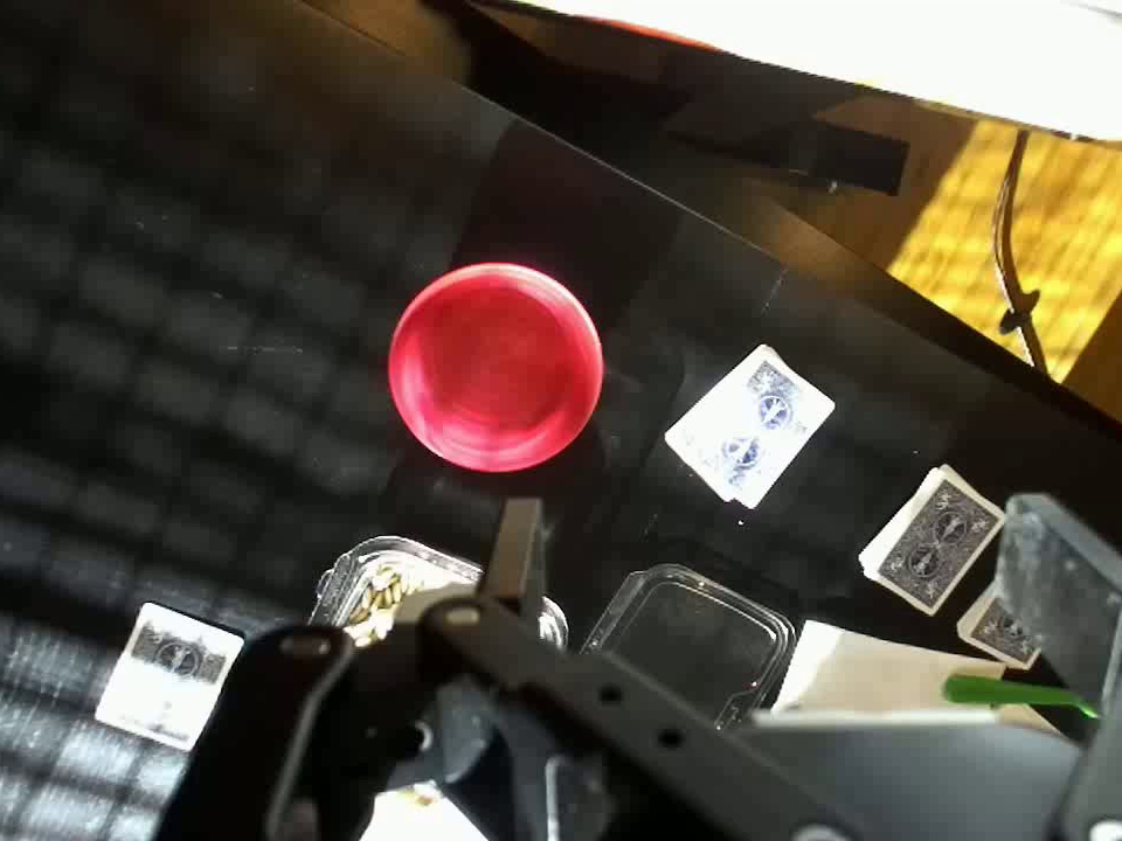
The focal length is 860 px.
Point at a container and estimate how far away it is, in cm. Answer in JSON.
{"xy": [395, 544], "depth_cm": 52.1}
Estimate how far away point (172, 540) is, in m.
0.545
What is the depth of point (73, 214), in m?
0.496
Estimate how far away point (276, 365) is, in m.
0.526
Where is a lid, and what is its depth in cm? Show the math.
Position in the image: (693, 638)
Edges: (615, 595), (777, 685)
Size in the image = sqrt((777 - 615)^2 + (685 - 595)^2) = 185 px
Real size: about 13.6 cm
Distance from the camera = focal length * real size / size in the image = 860 * 13.6 / 185 = 63.2 cm
